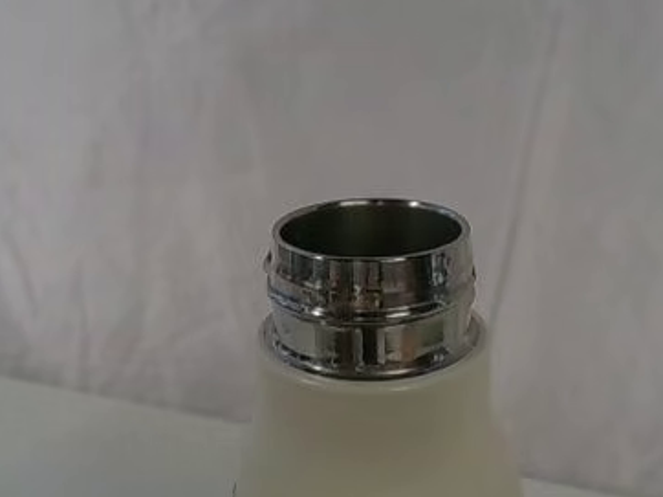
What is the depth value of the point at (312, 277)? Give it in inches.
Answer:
5.3 inches.
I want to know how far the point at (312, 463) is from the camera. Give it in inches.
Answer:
5.4 inches.
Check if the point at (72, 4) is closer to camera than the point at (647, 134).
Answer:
Nope.
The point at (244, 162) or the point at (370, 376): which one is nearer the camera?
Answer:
The point at (370, 376).
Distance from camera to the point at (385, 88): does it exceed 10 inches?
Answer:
Yep.
